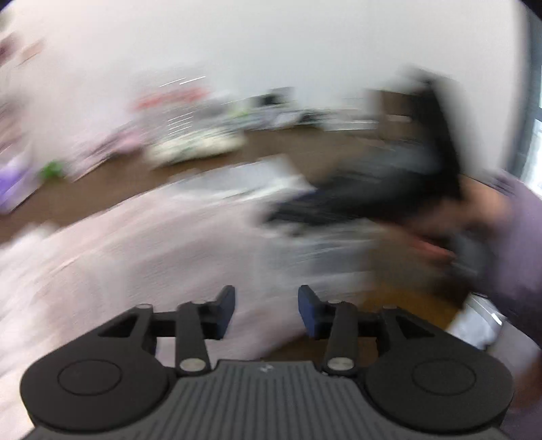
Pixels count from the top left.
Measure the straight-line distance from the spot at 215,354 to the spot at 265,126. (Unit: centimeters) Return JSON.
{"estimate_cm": 75.1}

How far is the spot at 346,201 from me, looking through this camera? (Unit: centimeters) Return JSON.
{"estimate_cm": 16.5}

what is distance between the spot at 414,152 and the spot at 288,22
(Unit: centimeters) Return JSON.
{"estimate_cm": 85.0}

